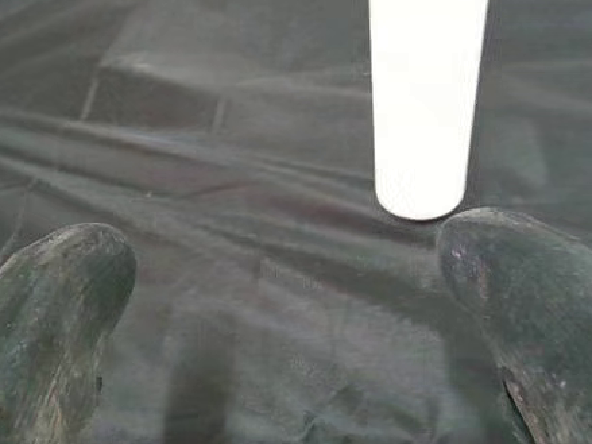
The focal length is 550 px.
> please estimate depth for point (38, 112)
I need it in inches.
The depth is 11.0 inches.
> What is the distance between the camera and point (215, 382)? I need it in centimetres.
Approximately 16.5 centimetres.
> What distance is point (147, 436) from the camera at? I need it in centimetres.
Somewhere near 15.7 centimetres.
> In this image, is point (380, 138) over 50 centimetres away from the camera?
no
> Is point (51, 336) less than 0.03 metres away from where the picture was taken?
no
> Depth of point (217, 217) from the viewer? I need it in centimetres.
21.0 centimetres, roughly.
